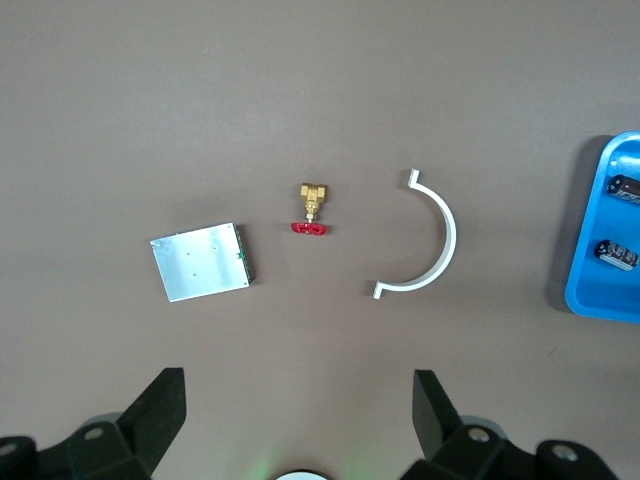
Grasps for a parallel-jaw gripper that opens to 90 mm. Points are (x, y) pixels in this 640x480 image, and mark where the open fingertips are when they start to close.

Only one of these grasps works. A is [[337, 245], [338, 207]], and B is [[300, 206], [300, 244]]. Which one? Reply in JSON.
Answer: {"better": "B", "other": "misses"}

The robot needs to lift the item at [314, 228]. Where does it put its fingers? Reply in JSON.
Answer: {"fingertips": [[309, 238], [310, 213]]}

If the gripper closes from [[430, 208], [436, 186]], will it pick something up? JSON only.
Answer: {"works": true}

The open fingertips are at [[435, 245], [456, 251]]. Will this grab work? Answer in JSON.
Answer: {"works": true}

